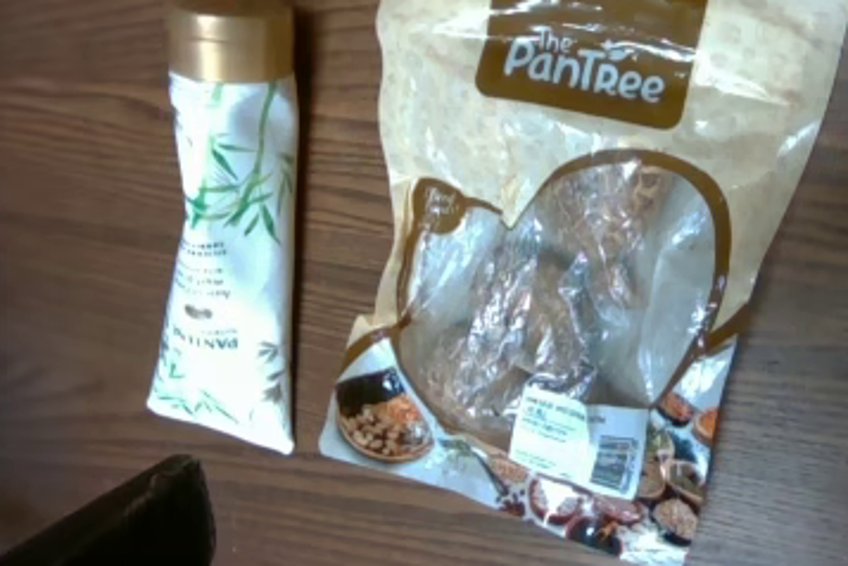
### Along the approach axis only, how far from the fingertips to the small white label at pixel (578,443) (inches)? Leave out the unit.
6.0

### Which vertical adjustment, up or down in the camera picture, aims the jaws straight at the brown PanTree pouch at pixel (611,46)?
up

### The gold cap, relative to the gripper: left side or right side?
left

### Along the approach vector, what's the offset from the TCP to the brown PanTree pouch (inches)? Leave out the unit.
7.2

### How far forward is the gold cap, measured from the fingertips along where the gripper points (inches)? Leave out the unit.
8.6

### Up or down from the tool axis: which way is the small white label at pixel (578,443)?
down

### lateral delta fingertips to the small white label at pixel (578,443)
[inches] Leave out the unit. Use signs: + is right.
+0.6

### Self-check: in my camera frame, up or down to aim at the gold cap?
up

